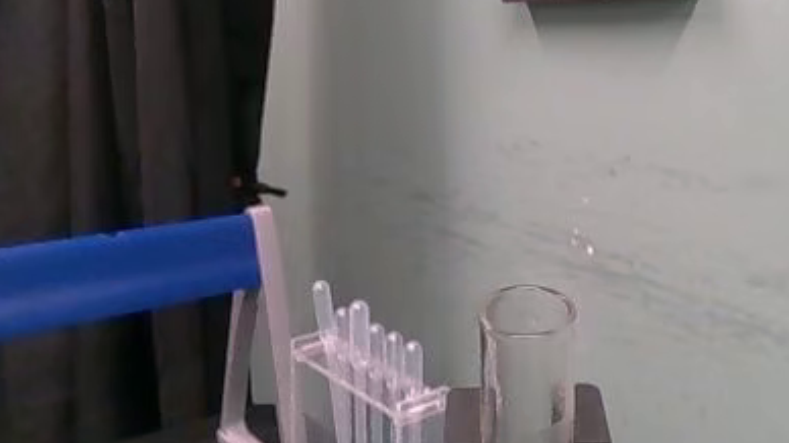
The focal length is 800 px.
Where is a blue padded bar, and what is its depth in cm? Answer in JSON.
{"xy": [9, 291], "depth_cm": 61.6}
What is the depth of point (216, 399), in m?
1.049
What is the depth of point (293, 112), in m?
1.517
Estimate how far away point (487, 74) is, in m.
1.057
